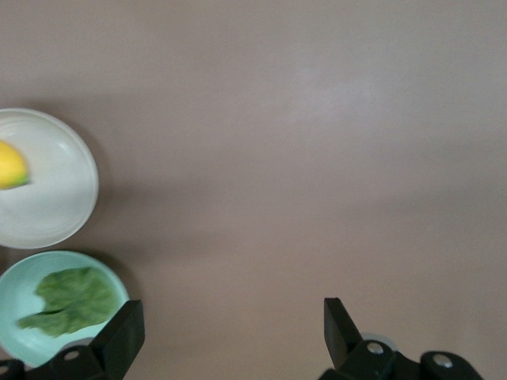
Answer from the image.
Prompt: Looking at the gripper, is the leaf off to its left or its right?
Response: left

Prompt: In the wrist view, how should the gripper be shifted to sit in line with the lemon, in centimeters? Round it. Spell it out.
Response: thirty-three centimetres to the left and seven centimetres up

Prompt: gripper pushed 50 centimetres where it points... still short of the leaf?
Response: no

Prompt: Say the depth of the lemon. Measure in centimeters. Round it. Spell it out.
Response: forty-two centimetres

